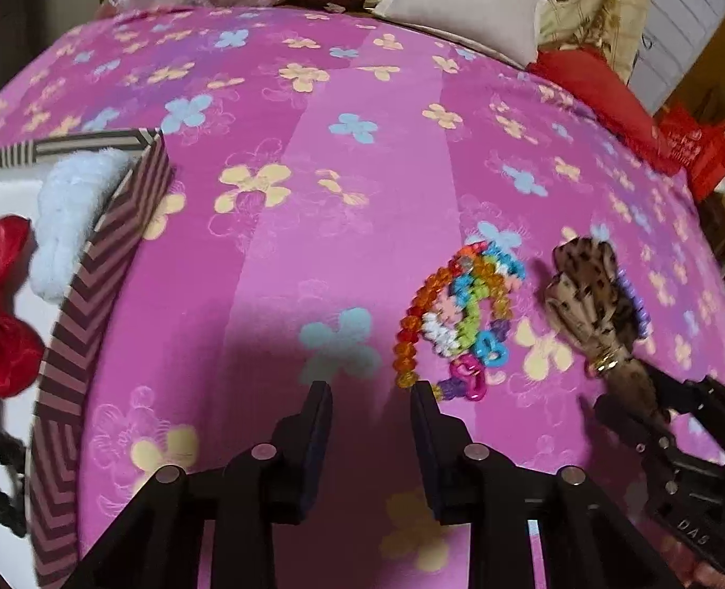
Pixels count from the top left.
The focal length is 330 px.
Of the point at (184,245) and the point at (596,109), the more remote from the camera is the point at (596,109).
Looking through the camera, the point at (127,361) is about 0.115m away.
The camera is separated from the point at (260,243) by 0.156m.
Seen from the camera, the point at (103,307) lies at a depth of 0.114m.
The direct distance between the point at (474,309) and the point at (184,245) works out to 0.149m.
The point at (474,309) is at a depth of 0.152m.
